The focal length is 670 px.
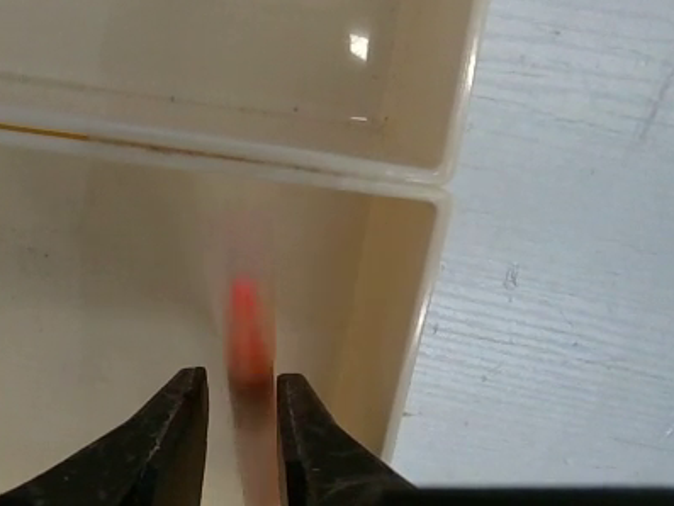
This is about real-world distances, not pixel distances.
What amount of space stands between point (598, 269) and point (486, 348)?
0.038 m

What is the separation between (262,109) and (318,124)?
15mm

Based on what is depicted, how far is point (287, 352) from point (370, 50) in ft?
0.283

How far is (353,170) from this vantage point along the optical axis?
0.363 feet

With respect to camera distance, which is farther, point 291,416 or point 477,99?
point 477,99

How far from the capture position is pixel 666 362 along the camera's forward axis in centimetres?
20.6

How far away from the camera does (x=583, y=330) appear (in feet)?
0.661

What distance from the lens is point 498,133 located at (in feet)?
0.605

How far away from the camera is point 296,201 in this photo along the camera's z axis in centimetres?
18.4

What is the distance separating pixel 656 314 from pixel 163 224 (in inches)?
5.65

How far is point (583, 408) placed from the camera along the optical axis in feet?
0.685

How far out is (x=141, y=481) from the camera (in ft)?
0.268

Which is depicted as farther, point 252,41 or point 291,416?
point 252,41

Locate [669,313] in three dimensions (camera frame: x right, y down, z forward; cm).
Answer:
(9.5, 1.8, 20.1)

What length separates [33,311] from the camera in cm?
18.8

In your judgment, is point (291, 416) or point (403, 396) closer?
point (291, 416)

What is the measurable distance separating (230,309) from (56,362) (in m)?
0.056

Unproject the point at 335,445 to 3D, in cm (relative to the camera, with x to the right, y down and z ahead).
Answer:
(0.0, 2.8, 9.7)

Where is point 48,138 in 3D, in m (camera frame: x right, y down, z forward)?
(-0.047, -0.019, 0.107)

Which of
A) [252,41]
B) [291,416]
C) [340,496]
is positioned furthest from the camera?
[252,41]

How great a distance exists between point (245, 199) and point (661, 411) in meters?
0.142

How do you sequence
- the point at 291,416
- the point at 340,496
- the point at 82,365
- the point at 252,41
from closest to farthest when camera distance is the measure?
the point at 340,496, the point at 291,416, the point at 252,41, the point at 82,365

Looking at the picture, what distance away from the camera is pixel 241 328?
193mm
